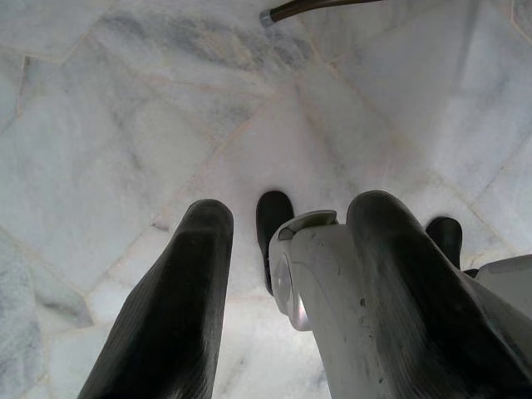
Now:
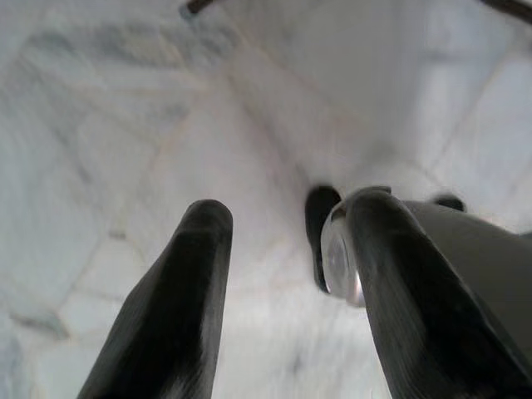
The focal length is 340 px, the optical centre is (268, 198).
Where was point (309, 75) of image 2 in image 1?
[372, 97]
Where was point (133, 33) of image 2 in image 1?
[208, 30]
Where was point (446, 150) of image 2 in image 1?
[491, 187]
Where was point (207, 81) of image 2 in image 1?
[274, 88]
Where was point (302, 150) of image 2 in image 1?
[358, 167]
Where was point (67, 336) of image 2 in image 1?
[91, 323]
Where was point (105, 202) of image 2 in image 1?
[154, 191]
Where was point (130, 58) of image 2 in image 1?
[201, 53]
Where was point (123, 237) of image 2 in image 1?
[165, 230]
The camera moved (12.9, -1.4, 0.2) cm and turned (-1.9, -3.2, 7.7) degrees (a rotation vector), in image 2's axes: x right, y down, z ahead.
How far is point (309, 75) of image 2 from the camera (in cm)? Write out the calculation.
In image 1: (372, 97)
Lens distortion: small
Corrected for the turn = (372, 97) rotated by (1.9, 3.2, -7.7) degrees = (379, 68)
Parallax in x = 379 - 309 = 70 px
Pixels from centre = 379 - 268 = 111 px
Depth = (focal length · move right - pixels from centre · move ahead) / parallax = (340 · 12.9 - 111 · 0.2) / 70 = (4386 - 22.2) / 70 = 4363.8 / 70 = 62.3 cm
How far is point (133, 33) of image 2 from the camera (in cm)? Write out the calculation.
In image 1: (208, 30)
Lens distortion: small
Corrected for the turn = (208, 30) rotated by (1.9, 3.2, -7.7) degrees = (204, 26)
Parallax in x = 204 - 133 = 71 px
Pixels from centre = 204 - 268 = -64 px
Depth = (focal length · move right - pixels from centre · move ahead) / parallax = (340 · 12.9 - (-64) · 0.2) / 71 = (4386 - (-12.8)) / 71 = 4398.8 / 71 = 62.0 cm
